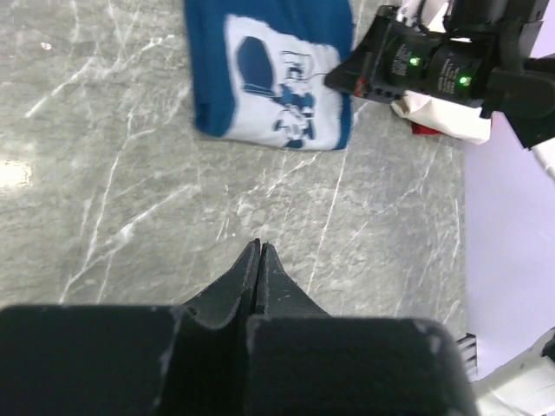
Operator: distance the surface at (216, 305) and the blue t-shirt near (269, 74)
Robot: approximately 38.6 centimetres
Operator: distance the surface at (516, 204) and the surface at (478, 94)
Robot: approximately 51.1 centimetres
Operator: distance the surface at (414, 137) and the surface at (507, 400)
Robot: approximately 43.5 centimetres
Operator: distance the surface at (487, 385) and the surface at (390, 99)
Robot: approximately 38.5 centimetres
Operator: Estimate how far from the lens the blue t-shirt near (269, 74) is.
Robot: approximately 41.6 centimetres
